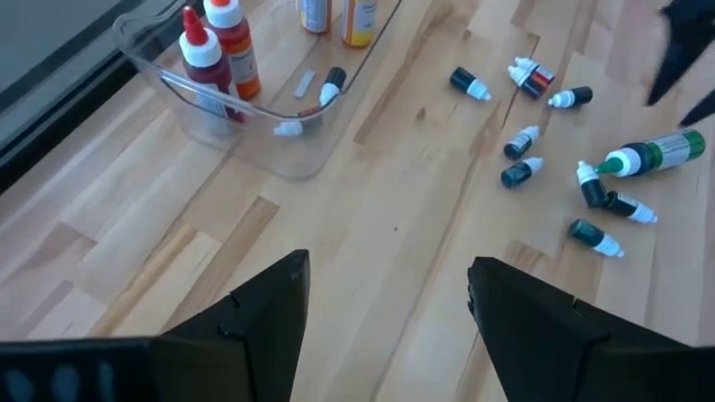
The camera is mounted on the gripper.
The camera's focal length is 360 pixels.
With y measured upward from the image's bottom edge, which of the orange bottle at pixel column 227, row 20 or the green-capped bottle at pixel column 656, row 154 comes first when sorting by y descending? The orange bottle.
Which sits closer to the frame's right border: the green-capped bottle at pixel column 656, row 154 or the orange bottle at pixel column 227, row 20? The green-capped bottle.
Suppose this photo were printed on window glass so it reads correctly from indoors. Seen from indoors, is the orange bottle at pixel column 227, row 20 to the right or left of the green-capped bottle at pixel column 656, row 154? Left.
